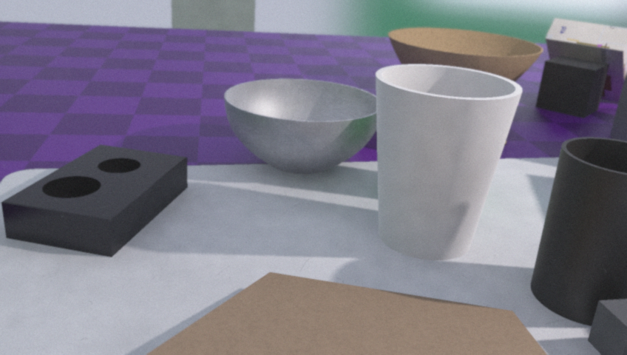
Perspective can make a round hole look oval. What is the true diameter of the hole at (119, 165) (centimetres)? 2.4
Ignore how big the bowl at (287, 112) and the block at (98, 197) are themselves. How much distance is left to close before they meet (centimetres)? 3.8
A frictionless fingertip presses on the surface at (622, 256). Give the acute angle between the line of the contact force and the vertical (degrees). 90
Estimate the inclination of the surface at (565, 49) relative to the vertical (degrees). 47
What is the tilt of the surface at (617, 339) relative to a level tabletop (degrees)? 90
